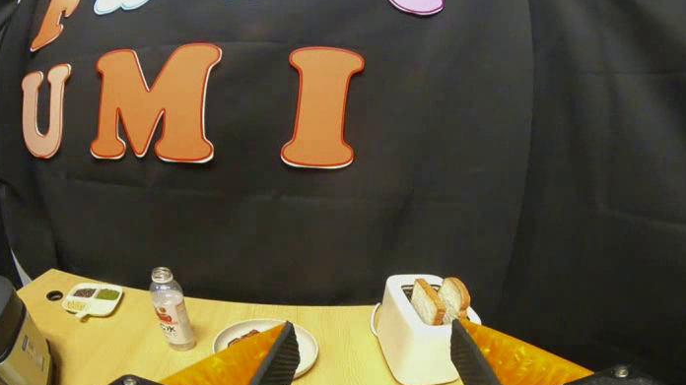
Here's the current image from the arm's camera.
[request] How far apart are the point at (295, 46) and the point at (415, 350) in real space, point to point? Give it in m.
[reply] 0.721m.
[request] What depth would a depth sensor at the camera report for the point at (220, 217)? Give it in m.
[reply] 0.719m.
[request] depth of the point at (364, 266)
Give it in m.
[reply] 0.784m.
